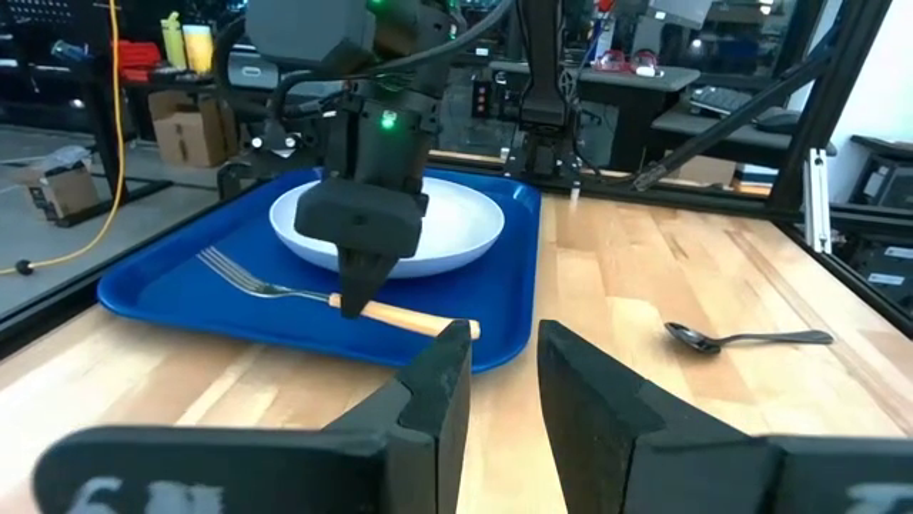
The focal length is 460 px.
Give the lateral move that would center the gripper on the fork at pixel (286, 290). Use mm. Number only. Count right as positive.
-169
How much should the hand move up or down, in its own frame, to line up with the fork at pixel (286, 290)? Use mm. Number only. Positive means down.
111
